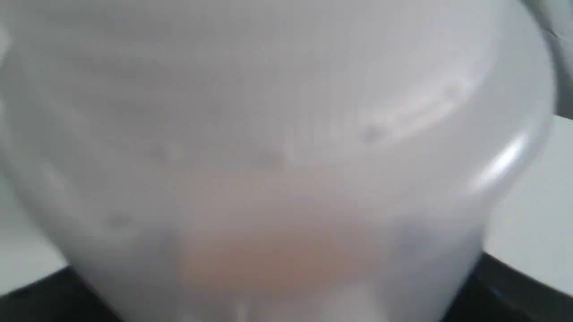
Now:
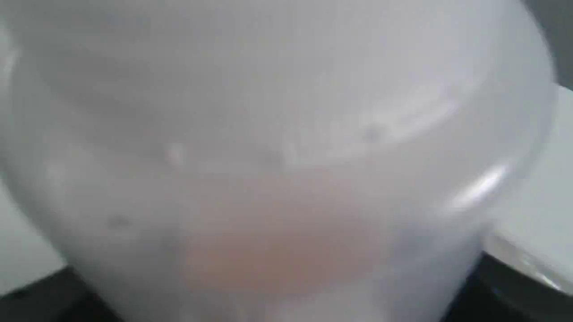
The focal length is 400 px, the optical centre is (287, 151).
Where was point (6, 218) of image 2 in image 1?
out of view
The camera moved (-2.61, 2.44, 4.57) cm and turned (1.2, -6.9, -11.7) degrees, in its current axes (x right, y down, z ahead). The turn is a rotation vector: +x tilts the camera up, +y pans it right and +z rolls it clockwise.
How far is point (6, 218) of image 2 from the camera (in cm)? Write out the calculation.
Match in image 1: out of view, so can't triangulate
Estimated depth ≈ 25.1 cm
